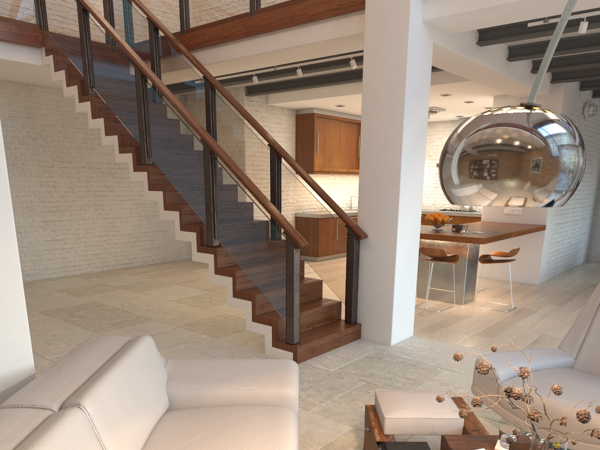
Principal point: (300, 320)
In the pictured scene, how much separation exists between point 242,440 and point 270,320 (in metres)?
2.36

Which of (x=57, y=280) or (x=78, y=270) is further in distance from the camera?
(x=78, y=270)

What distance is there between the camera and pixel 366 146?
4.71 metres

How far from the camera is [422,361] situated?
14.9ft

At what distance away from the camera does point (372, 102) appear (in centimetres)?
458

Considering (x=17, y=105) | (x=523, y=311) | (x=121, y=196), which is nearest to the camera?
(x=523, y=311)

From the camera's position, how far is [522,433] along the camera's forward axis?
10.7 feet

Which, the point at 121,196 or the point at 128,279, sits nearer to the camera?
the point at 128,279

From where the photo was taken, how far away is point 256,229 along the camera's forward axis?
4.50 metres

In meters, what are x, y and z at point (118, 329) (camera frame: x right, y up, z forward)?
(-1.93, -0.10, 5.42)

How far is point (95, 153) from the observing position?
27.4 feet

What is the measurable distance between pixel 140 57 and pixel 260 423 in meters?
5.84

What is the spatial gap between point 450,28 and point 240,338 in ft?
11.3

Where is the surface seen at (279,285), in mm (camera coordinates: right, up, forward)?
(-176, 306, 4451)

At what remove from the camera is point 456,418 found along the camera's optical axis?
8.42 ft

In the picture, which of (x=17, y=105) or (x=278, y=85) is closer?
(x=17, y=105)

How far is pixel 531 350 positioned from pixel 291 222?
2.91 metres

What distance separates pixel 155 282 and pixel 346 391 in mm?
4933

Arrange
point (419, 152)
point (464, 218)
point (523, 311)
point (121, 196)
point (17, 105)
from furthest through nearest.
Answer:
point (464, 218), point (121, 196), point (17, 105), point (523, 311), point (419, 152)

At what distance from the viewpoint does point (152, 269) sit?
9.05m

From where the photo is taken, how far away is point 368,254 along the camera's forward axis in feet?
16.1

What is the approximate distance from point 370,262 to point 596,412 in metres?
3.38

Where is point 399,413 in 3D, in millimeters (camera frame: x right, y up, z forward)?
(504, -473, 2593)
